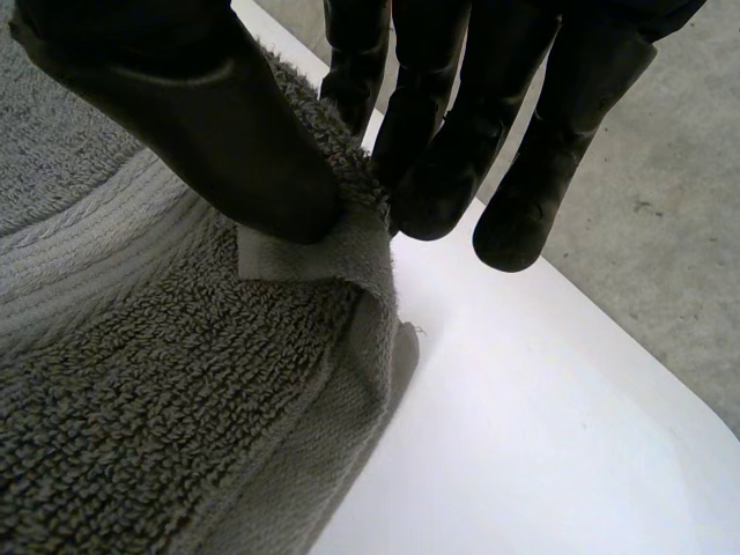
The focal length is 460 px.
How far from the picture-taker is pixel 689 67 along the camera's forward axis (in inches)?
16.23

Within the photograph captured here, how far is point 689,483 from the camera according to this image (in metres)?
0.306

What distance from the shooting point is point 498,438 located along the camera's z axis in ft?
0.695

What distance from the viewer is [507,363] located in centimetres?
27.0

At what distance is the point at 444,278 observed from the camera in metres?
0.305

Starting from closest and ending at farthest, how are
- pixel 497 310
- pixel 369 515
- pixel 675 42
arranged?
pixel 369 515
pixel 497 310
pixel 675 42

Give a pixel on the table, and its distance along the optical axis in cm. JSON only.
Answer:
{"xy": [520, 439], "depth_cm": 22.2}

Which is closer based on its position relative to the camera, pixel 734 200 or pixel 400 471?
pixel 400 471

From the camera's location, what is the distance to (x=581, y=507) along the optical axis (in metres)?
0.212

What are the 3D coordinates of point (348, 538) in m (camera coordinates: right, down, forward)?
(-0.005, 0.079, 0.136)

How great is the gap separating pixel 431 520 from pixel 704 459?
32.1 cm

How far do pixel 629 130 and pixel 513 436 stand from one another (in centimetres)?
36.7

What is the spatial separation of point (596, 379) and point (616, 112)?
0.897 feet

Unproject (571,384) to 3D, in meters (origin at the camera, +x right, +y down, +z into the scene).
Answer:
(0.138, 0.074, 0.305)

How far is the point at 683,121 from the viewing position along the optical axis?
42.5 cm

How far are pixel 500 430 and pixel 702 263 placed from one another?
367 millimetres

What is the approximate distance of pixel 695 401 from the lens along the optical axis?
1.506 feet

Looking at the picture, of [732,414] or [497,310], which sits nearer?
[497,310]
